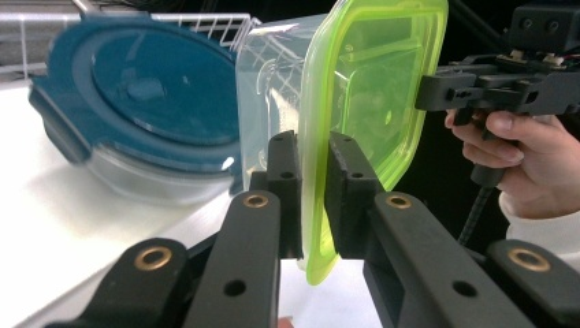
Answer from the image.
Prompt: I want to know how far the point at x=19, y=92 is from the camera.
Response: About 0.214 m.

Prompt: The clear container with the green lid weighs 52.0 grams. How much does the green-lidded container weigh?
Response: 52.0 grams

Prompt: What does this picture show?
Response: It shows black gripper jaws grasping a clear container with a green lid, with a blue-lidded container to the left and a hand holding another black device to the right.

Prompt: Depth estimate for the dark blue lid at x=142, y=89, please.
Response: I'd estimate 0.184 m.

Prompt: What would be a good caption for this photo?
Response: A gripper holds a green-lidded plastic container beside a blue-lidded one.

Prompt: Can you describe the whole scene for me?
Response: A black gripper is holding a clear plastic container with a bright green lid, tipped on its side. To the left, a round container with a dark blue lid sits on a white surface in front of a white wire rack. On the right, a person's hand is holding another black gripper device against a dark background.

